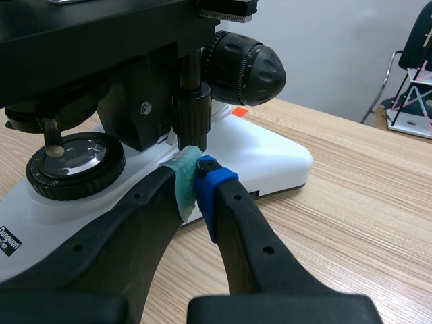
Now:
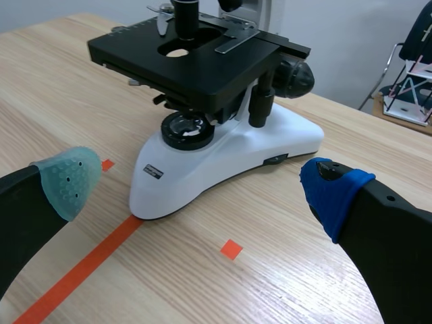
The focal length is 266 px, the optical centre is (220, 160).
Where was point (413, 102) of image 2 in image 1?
[421, 114]
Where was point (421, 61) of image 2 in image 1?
[426, 67]
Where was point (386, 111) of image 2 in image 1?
[391, 126]
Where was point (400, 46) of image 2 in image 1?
[399, 54]
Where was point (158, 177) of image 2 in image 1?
[12, 251]
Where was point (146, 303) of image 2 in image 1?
out of view
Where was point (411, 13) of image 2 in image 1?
[407, 20]
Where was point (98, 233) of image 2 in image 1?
out of view
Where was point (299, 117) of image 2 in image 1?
[274, 136]
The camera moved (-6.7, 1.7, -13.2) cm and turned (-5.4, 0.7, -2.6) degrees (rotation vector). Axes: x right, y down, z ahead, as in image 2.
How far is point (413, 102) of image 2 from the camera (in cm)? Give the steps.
In image 1: (421, 114)
Lens distortion: small
Without the rotation = (421, 114) rotated by (5.4, -0.7, 2.6) degrees = (422, 98)
Disparity in x = 422 - 413 = 9 px, too small to triangulate
Depth by eye ~ 103.0 cm
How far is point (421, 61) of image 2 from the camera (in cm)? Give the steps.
In image 1: (426, 67)
Lens distortion: too large to triangulate
Depth by eye ~ 93.7 cm
